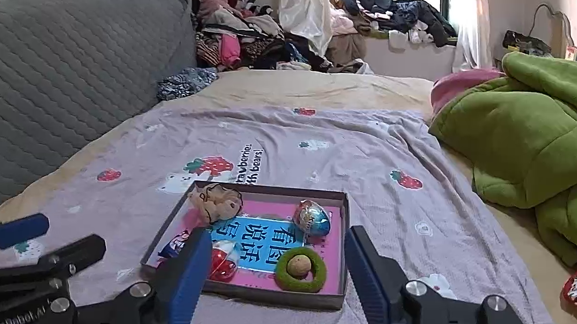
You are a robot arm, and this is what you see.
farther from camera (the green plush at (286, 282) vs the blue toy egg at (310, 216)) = blue toy egg
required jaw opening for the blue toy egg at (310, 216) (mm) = 66
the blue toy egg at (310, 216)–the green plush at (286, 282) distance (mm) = 116
